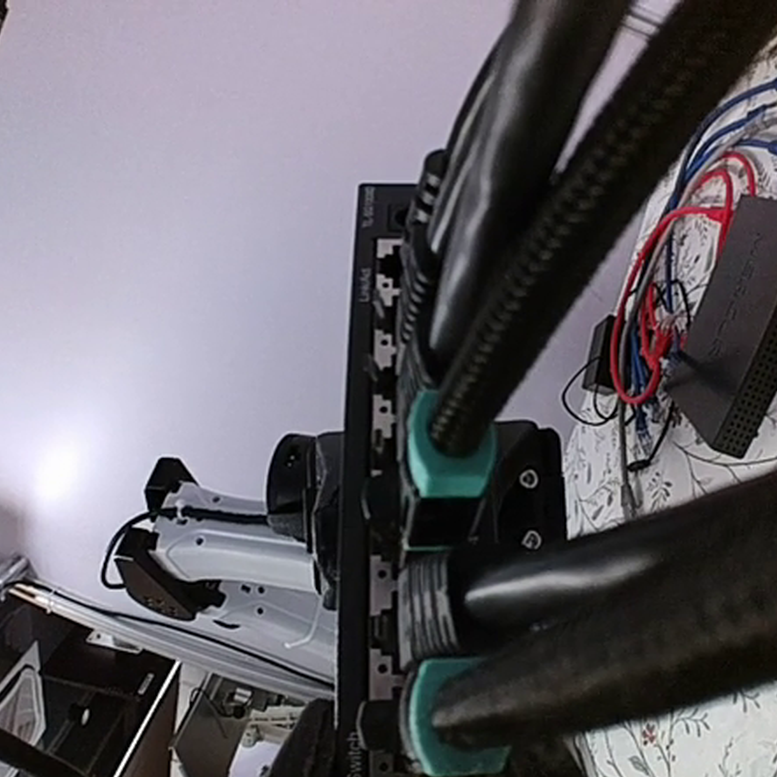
How far off is the teal-booted plug @ <442, 762> from the hand's fingertips? Answer in a sentence. Answer: That's about 39 mm.
